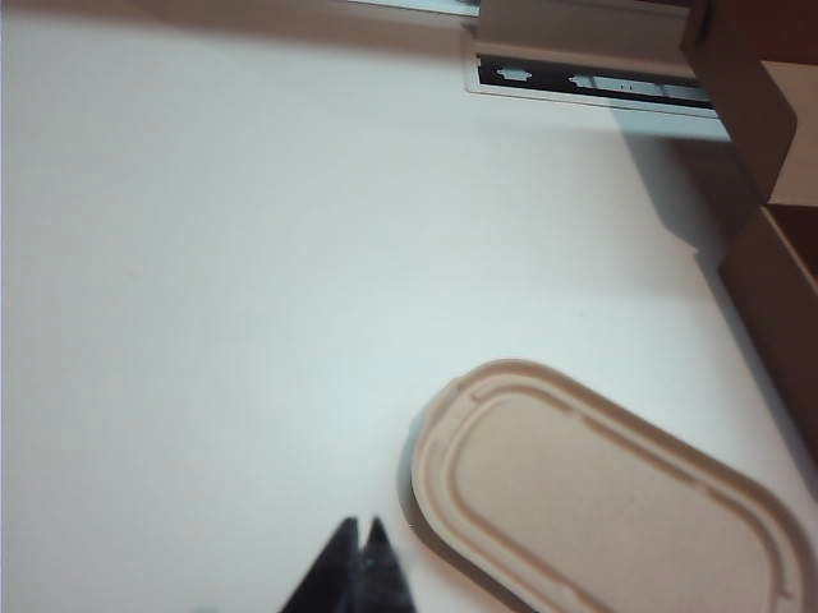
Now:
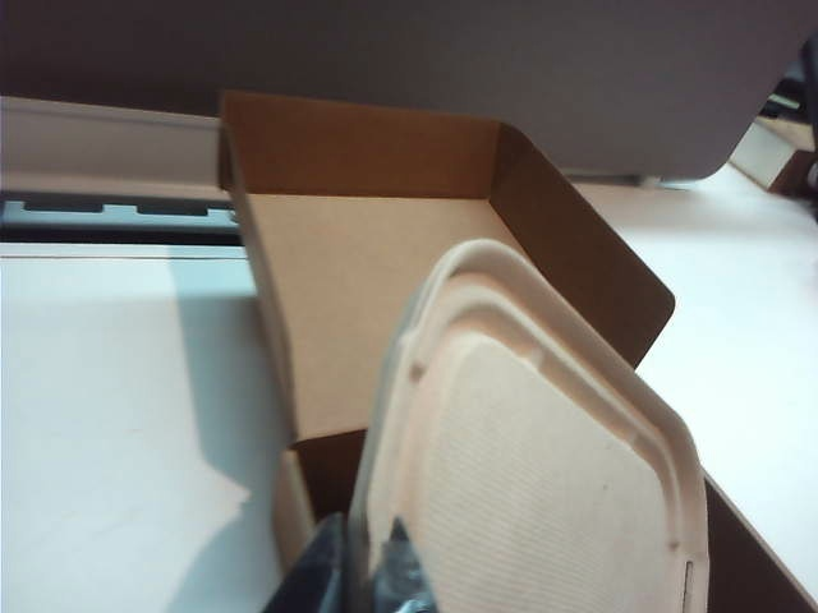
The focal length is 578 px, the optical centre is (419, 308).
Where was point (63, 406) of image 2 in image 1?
[572, 183]
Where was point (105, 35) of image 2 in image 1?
out of view
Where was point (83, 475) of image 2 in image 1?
[596, 220]
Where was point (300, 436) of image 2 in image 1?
[772, 200]
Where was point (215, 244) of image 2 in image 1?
[634, 99]
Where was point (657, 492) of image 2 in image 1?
out of view
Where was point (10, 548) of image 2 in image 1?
[569, 247]
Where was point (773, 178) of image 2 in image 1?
out of view
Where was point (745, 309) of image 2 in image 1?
out of view
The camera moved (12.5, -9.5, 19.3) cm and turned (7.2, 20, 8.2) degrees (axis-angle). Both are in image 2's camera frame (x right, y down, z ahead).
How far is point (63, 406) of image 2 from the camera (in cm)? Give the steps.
Same point in image 1: (572, 183)
Lens distortion: small
With the camera's turn undone = (572, 183) rotated by (-7.2, -20, -8.2) degrees = (353, 255)
Parallax in x = 353 - 63 = 290 px
Pixels from centre = 353 - 419 = -66 px
Depth = (focal length * move right - pixels from centre * move ahead) / parallax = (578 * 12.5 - (-66) * 19.3) / 290 = (7225 - (-1273.8)) / 290 = 8498.8 / 290 = 29.3 cm
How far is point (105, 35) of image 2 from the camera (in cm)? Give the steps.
Same point in image 1: out of view, so can't triangulate
Depth by eye: about 41.3 cm
